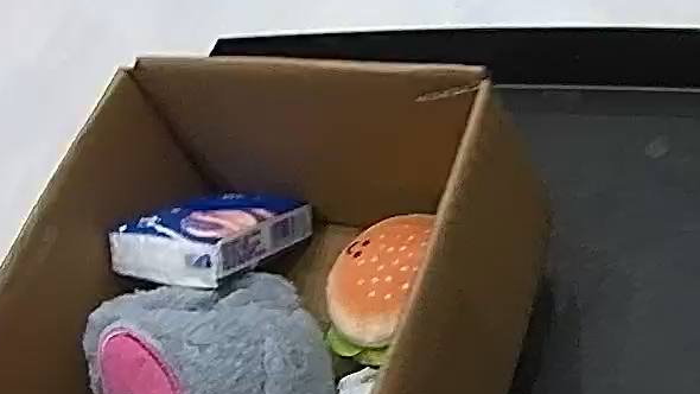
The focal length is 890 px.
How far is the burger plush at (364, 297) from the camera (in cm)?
32.9
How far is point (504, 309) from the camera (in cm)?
28.2
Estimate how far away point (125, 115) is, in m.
0.340
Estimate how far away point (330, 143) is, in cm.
33.4
